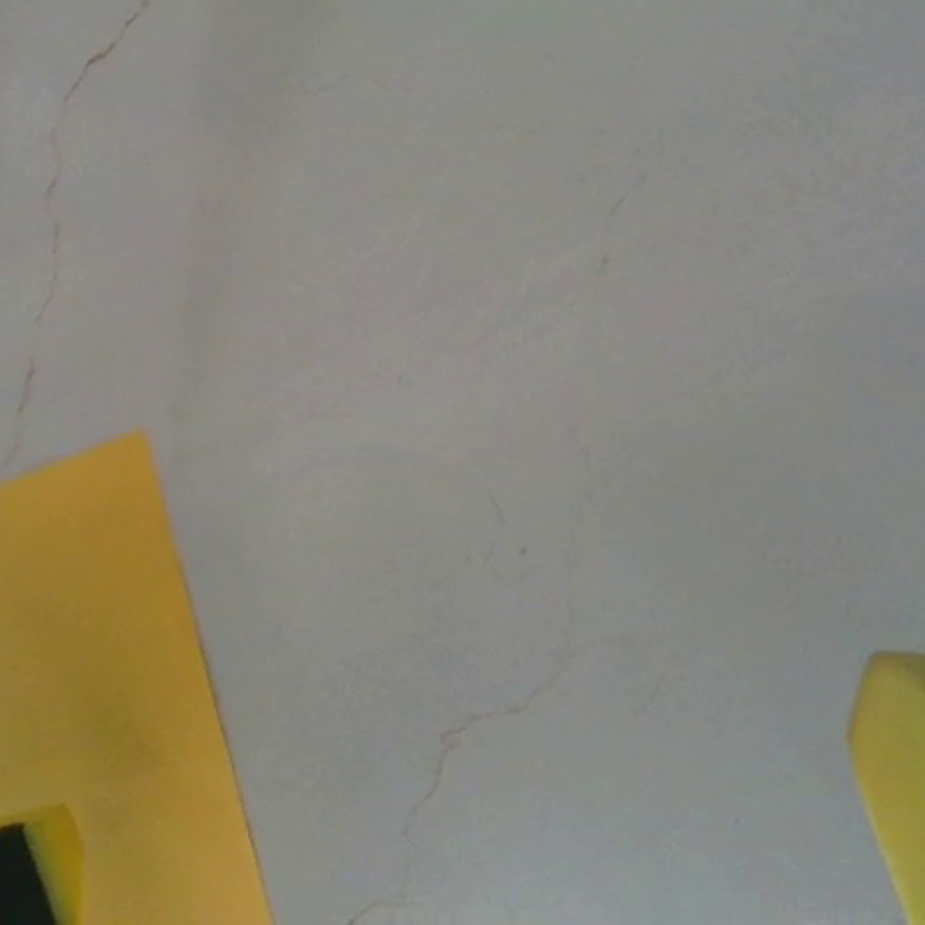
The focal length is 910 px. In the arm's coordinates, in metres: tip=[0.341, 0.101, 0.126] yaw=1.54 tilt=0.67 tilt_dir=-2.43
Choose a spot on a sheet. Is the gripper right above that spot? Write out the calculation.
Sheet: pixel (22, 624)
Going straight down, the gripper lands at: (645, 533)
Gap right in the picture ≈ -0.193 m
Gap up in the picture ≈ -0.046 m
Picture right, in the arm's axes = (cos(yaw), sin(yaw)) = (cos(1.54), sin(1.54)) = (0.031, 1.000)
Picture up, in the arm's axes = (-sin(yaw), cos(yaw)) = (-1.000, 0.031)
Move = gap right × picture right + gap up × picture up = -0.193 × (0.031, 1.000) + (-0.046) × (-1.000, 0.031) = (0.040, -0.194) m
Goal = tip + move = (0.341, 0.101) + (0.040, -0.194) = (0.381, -0.093) m
Length of the move = √(0.040² + (-0.194)²) = 0.198 m
Lined up (within 0.02 m)? 0.198 ≥ 0.02, so no
